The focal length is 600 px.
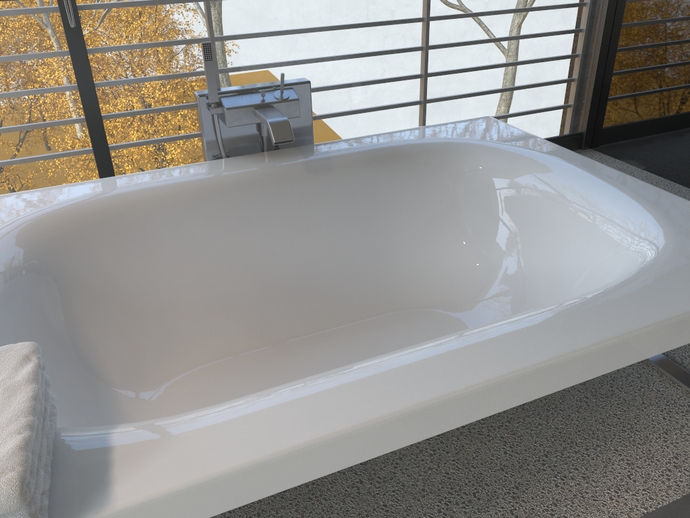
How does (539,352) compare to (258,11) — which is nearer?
(539,352)

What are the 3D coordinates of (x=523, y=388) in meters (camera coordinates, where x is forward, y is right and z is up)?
(1.07, 0.32, -0.23)

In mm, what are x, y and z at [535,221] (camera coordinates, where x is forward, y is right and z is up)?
(1937, 619, 123)

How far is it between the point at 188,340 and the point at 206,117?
29.1 inches

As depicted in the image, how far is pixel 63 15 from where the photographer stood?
2.16 meters

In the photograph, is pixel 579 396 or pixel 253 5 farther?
pixel 253 5

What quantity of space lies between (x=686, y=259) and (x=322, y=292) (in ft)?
3.55

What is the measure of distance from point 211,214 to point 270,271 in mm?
267

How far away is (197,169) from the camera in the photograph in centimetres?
196

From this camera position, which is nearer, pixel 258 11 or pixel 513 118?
pixel 258 11

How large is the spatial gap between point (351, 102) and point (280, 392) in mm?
3463

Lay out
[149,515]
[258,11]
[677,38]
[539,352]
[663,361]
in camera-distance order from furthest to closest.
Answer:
[258,11] → [677,38] → [663,361] → [539,352] → [149,515]

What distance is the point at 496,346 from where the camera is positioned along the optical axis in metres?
1.11

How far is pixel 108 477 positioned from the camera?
0.87 metres

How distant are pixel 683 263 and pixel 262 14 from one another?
3239 millimetres

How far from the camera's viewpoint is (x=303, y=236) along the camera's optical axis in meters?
2.01

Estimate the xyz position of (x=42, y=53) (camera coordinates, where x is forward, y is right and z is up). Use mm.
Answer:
(5020, -2544, 1726)

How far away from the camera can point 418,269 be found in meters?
2.11

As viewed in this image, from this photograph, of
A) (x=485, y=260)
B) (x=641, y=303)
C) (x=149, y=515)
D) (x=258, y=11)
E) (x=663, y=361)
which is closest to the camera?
(x=149, y=515)

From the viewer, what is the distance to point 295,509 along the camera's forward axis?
1405 mm

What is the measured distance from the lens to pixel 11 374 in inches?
34.6

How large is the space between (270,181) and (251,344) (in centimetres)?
53

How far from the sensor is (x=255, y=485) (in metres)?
0.91
